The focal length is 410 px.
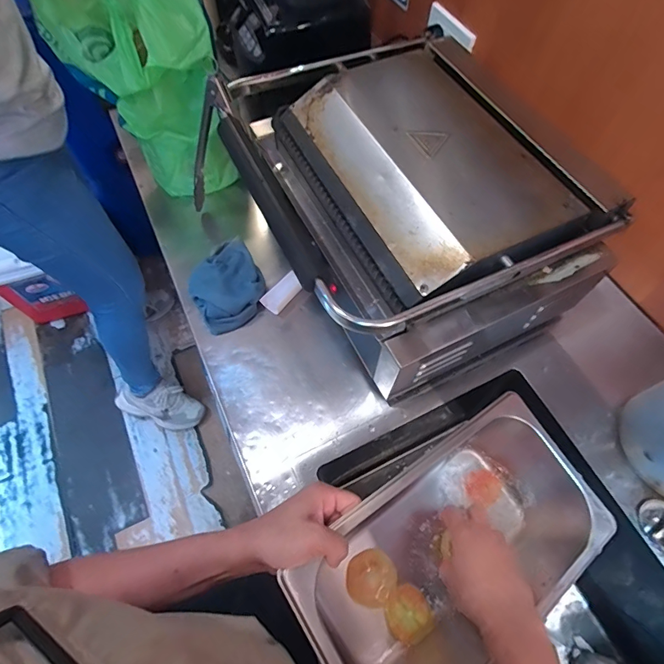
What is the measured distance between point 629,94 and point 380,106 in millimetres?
306

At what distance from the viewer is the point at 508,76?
658mm

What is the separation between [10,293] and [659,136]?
169.4 centimetres

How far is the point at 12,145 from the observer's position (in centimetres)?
64.1

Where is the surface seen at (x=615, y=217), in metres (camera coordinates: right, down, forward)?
(0.309, -0.125, 0.447)

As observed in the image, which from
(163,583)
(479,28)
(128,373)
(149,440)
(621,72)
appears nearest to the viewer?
(163,583)

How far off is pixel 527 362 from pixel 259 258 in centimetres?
49.7

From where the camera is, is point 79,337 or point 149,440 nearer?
point 149,440

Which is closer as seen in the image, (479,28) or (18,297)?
(479,28)

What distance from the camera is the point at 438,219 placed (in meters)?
0.427

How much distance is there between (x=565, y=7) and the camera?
0.544 meters

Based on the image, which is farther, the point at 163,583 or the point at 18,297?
the point at 18,297

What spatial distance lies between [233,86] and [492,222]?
14.36 inches

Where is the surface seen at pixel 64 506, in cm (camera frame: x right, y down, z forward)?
(-79.5, 51.8, 122.0)

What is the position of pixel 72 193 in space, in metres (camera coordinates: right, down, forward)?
(-0.469, -0.250, 0.743)

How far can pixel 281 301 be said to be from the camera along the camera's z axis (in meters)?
0.581

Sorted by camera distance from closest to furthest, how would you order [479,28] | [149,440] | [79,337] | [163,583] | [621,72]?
1. [163,583]
2. [621,72]
3. [479,28]
4. [149,440]
5. [79,337]

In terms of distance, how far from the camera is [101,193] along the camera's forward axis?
1219mm

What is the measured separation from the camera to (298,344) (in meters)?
0.573

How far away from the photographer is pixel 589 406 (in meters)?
0.525

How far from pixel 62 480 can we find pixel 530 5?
159.3cm

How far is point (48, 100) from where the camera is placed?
2.256 feet

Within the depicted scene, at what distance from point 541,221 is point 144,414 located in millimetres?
1266
